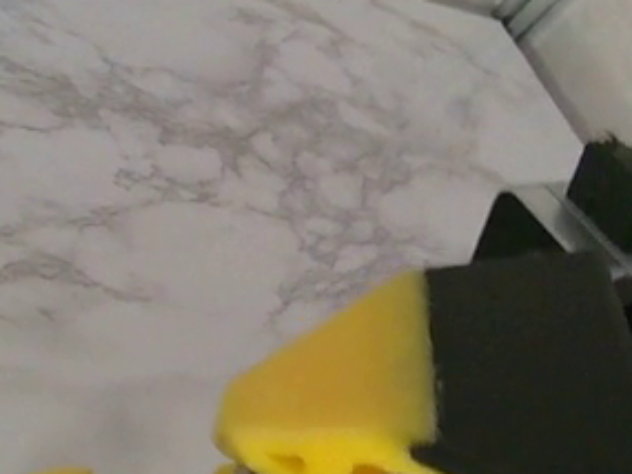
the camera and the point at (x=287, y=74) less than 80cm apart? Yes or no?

Yes

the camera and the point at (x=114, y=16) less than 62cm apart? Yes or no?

Yes

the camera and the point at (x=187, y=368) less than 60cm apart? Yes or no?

Yes

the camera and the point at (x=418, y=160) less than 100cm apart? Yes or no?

Yes

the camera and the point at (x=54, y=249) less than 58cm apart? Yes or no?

Yes

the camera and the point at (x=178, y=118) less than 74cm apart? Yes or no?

Yes

